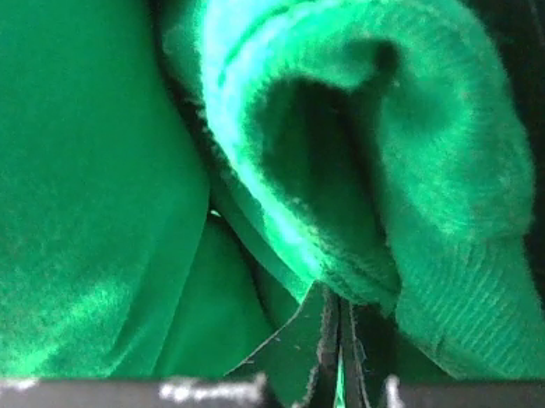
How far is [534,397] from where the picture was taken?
3.1cm

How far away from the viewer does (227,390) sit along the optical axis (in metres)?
0.034

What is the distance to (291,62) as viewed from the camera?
0.061 m

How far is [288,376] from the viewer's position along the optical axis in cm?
7.8

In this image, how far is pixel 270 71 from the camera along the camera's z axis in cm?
6.2

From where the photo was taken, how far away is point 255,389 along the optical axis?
0.034 m

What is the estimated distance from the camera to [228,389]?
0.112ft

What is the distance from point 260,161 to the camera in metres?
0.074
